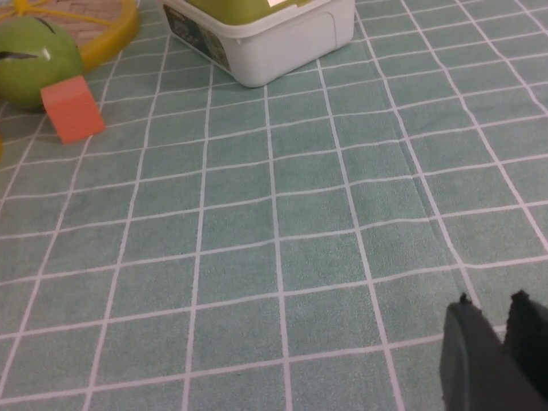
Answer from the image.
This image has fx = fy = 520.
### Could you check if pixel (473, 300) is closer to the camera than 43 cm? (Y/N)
Y

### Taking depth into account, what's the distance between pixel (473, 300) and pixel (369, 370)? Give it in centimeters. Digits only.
6.6

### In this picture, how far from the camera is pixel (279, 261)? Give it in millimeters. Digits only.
298

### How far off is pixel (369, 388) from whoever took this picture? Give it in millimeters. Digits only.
233

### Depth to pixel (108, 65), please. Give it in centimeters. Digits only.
51.9

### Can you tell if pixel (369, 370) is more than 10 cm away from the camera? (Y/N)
Y

